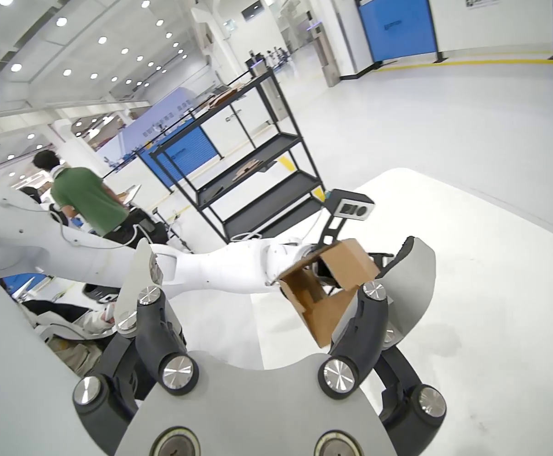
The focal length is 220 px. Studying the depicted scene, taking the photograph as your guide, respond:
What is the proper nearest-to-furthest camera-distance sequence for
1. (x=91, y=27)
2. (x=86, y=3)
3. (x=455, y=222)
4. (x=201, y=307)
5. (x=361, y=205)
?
(x=361, y=205)
(x=455, y=222)
(x=201, y=307)
(x=86, y=3)
(x=91, y=27)

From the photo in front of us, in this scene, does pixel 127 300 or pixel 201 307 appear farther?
pixel 201 307

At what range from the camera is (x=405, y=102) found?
7.666 ft

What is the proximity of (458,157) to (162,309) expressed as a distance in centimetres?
194.3

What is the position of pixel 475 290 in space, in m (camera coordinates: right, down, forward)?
(0.341, 0.108, 0.360)

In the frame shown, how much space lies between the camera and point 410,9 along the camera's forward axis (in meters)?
2.373

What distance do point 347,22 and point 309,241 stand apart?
13.677 ft

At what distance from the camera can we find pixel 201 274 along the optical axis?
40.7 centimetres

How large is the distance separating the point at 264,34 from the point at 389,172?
5.153 metres

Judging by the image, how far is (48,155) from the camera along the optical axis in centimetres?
153.4

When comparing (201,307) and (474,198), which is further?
(201,307)

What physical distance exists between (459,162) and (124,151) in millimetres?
5114

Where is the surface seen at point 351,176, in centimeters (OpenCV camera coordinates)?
(63.5, -45.0, 186.9)

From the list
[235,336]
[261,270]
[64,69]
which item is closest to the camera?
[261,270]

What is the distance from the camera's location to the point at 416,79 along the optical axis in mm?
2610

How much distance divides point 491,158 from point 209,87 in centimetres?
517.6

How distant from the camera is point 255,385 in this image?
0.057m

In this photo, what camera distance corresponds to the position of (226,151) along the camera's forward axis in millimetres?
4061

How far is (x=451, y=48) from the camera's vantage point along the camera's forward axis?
231.3 cm

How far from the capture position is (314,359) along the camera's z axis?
0.063m

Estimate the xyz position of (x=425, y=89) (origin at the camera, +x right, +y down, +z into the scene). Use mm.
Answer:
(1673, -1554, 2304)

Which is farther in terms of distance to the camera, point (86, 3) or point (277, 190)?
point (86, 3)

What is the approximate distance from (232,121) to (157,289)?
434.2 centimetres
